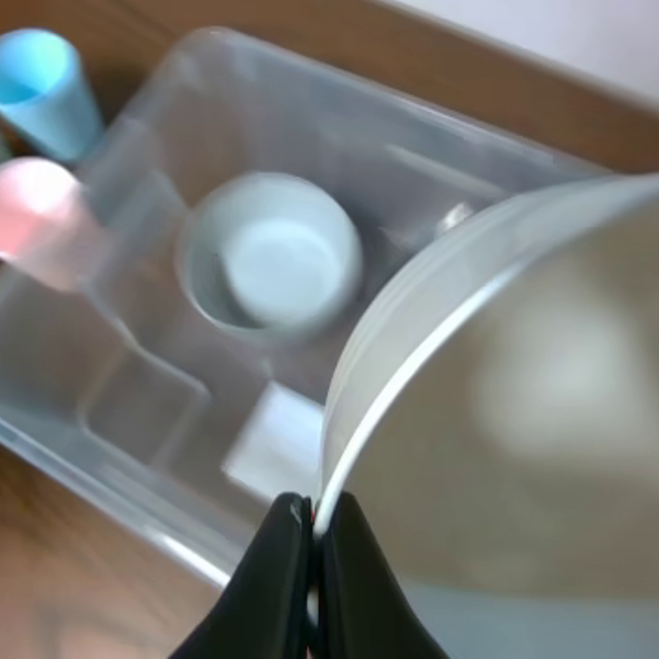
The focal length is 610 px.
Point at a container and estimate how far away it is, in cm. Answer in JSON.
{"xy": [94, 376], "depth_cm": 43.7}
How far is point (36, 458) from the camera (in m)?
0.296
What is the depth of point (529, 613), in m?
0.121
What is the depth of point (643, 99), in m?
0.470
